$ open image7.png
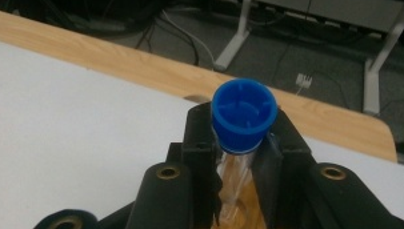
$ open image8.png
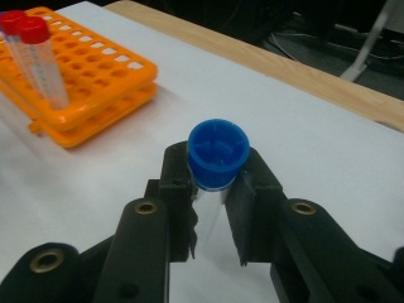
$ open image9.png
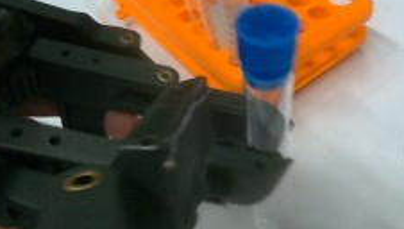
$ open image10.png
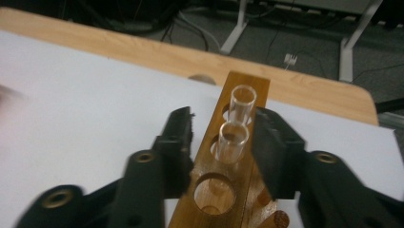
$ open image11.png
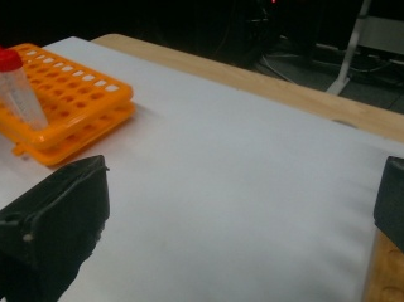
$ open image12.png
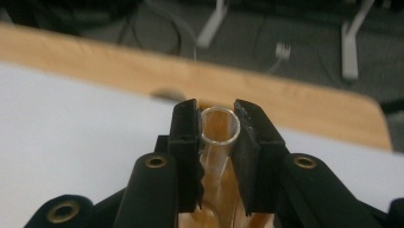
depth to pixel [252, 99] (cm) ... 32.0
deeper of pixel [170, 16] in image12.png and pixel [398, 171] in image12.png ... pixel [170, 16] in image12.png
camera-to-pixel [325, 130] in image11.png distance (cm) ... 32.5
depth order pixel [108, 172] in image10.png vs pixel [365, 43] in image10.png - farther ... pixel [365, 43] in image10.png
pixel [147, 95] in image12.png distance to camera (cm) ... 31.7
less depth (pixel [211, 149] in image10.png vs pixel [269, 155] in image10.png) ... pixel [269, 155] in image10.png
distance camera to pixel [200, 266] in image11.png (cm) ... 21.1
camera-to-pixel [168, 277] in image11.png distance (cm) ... 20.6
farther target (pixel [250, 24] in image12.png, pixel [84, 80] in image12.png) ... pixel [250, 24] in image12.png
